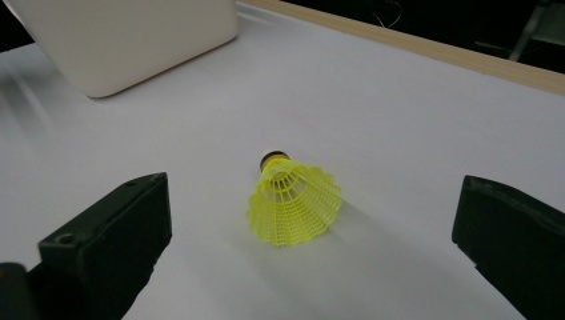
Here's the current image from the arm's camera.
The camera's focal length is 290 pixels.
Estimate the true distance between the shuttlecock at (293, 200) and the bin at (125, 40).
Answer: 28 cm
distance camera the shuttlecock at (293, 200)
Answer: 23 cm
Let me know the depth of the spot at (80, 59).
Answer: 31 cm
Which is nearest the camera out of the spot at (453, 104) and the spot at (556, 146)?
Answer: the spot at (556, 146)
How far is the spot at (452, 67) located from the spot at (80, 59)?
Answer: 43 cm
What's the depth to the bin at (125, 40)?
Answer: 33 cm
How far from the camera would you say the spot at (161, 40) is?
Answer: 36 cm
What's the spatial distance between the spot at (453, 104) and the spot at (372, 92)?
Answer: 8 cm
